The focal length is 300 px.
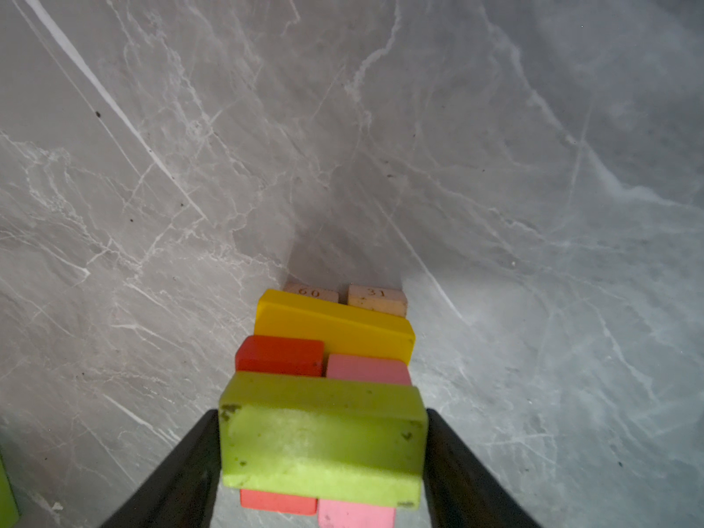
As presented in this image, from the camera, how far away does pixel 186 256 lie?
0.135 metres

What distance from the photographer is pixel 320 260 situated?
0.136 m

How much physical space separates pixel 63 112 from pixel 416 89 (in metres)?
0.156

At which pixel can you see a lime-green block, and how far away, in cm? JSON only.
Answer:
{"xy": [322, 449], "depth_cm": 8.7}

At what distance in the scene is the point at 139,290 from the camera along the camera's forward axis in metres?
0.139

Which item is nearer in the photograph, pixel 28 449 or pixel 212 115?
pixel 212 115

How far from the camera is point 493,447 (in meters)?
0.159

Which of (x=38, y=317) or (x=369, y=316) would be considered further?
(x=38, y=317)

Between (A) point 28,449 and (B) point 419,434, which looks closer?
(B) point 419,434

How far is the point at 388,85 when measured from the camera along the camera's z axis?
0.120 m

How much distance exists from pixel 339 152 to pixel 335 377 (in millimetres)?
84

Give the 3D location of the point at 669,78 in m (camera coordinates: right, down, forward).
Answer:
(0.116, -0.065, 0.122)

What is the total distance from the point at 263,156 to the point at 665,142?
0.520 ft

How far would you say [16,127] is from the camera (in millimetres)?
120

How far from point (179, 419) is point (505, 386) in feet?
0.556

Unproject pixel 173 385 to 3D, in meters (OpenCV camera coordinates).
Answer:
(-0.096, 0.061, 0.151)

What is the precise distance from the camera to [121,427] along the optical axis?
15.7 centimetres

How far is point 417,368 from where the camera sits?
0.149 metres
